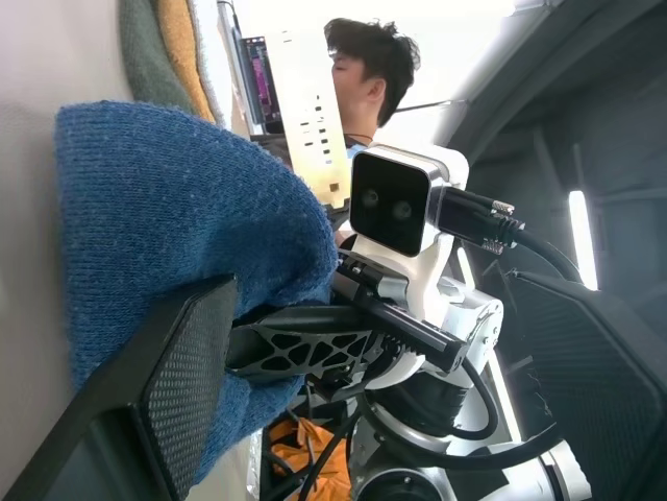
closer to camera: the person at (365, 63) or the spot at pixel (123, 164)? Use a full sentence. Out of the person at (365, 63) and the spot at pixel (123, 164), closest to the camera is the spot at pixel (123, 164).
How far does the person at (365, 63) sit from the spot at pixel (289, 385)? Use a full sentence. A straight line from the spot at pixel (289, 385) to the person at (365, 63) would be 35.6 inches long.
How far away does the spot at pixel (103, 163) sit from the point where this was shot? Use a full sentence. The spot at pixel (103, 163) lies at roughly 3.0 inches from the camera.
How far off is the spot at pixel (85, 376) from whoever took this picture? Use a full sentence. The spot at pixel (85, 376) has a depth from the camera of 3.2 inches.
From where the camera sits, does the spot at pixel (26, 317) lie nearer than the spot at pixel (289, 385)? Reply YES or NO. YES.
Work out whether the spot at pixel (537, 242) or the spot at pixel (277, 230) is the more distant one. Use a full sentence. Of the spot at pixel (537, 242) and the spot at pixel (277, 230), the camera is farther from the spot at pixel (537, 242).
Estimate the true distance between the spot at pixel (123, 164) and the spot at pixel (26, 317). Use a full sentence. From the spot at pixel (123, 164) to the spot at pixel (26, 317) it is 1.3 inches.
